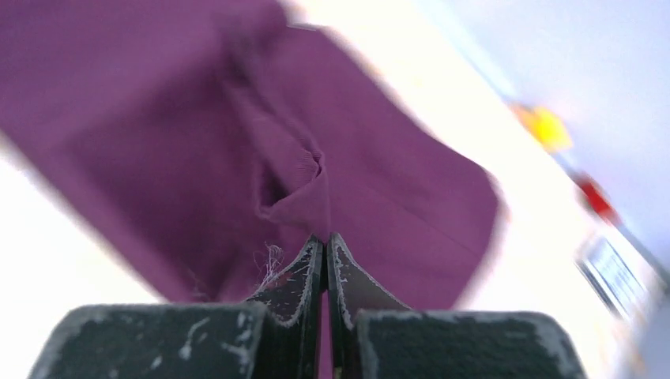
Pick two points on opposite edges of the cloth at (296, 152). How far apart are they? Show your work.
Actual span: about 41.8 cm
Opposite edges: (16, 144), (463, 157)
Span in the image = sqrt((463 - 16)^2 + (157 - 144)^2) = 447 px
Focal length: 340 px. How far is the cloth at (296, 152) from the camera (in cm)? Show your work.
Distance = focal length * actual span / span in the image = 340 * 41.8 / 447 = 31.8 cm
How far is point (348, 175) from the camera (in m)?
0.36
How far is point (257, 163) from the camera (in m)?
0.34
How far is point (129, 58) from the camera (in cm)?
28.8
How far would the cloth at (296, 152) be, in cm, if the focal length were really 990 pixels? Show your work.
Distance = focal length * actual span / span in the image = 990 * 41.8 / 447 = 92.6 cm
